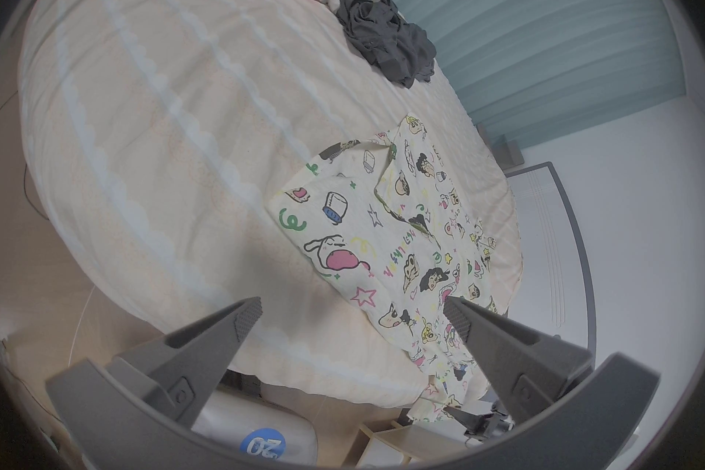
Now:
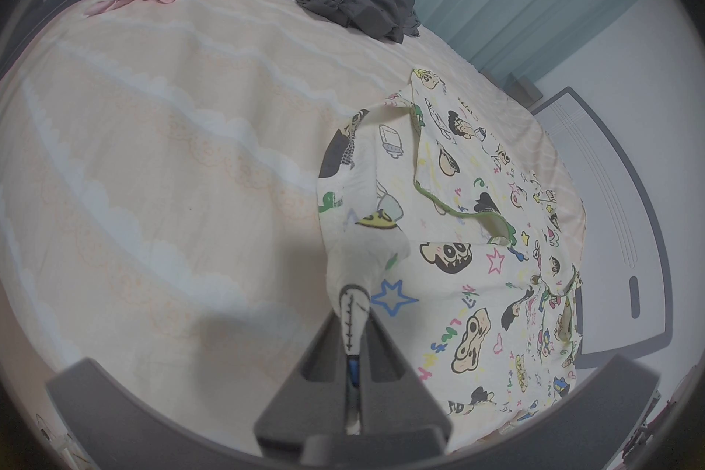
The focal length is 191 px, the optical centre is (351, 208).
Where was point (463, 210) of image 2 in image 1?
[400, 218]
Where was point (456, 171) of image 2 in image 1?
[406, 194]
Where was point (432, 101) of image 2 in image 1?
[411, 142]
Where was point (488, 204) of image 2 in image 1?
[421, 223]
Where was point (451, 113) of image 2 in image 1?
[422, 155]
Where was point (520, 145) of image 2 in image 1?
[480, 196]
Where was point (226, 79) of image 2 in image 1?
[285, 89]
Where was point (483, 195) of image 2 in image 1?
[419, 215]
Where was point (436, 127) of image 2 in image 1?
[405, 161]
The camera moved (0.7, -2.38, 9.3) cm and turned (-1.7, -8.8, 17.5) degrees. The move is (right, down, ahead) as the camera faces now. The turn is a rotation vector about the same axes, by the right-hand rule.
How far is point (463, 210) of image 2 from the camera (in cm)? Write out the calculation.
Same point in image 1: (400, 218)
Lens distortion: too large to triangulate
Depth by eye ≈ 16.4 cm
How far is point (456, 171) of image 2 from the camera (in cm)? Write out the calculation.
Same point in image 1: (406, 194)
Lens distortion: too large to triangulate
Depth by eye ≈ 18.1 cm
